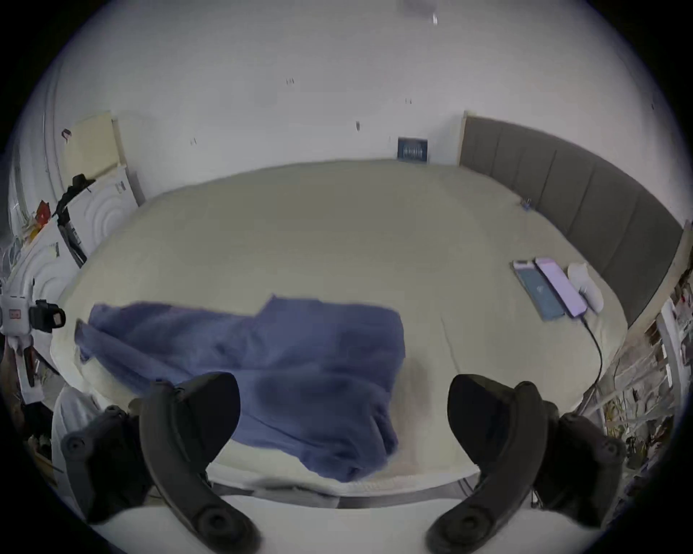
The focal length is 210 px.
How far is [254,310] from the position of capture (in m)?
0.290

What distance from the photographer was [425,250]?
37.7 centimetres

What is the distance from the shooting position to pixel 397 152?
100.8 centimetres

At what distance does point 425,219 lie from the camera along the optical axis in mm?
463

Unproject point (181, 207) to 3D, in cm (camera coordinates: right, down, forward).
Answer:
(-72.2, -30.6, 67.5)

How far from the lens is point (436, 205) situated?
0.516m

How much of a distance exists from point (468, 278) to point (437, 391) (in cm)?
20.7

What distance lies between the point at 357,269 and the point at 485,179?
2.577 ft

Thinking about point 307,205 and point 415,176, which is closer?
point 307,205

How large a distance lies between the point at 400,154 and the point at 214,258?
109.0cm

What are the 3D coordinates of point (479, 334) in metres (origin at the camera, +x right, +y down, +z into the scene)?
(0.190, 0.082, 0.247)

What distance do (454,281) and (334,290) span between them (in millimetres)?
203

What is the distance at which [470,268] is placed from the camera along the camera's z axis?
33.8cm

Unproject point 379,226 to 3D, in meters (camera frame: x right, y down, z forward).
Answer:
(0.073, -0.112, 0.440)

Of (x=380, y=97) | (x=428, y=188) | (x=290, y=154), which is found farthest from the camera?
(x=290, y=154)

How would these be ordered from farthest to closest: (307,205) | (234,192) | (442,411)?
(234,192) > (307,205) > (442,411)

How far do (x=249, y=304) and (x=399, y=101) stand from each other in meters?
1.181

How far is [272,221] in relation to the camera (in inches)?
18.86

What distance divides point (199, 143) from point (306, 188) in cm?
92.2

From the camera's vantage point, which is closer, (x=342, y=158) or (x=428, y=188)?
(x=428, y=188)

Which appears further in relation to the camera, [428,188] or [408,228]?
[428,188]

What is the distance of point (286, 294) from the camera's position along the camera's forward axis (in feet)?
1.024

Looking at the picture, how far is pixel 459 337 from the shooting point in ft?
0.813
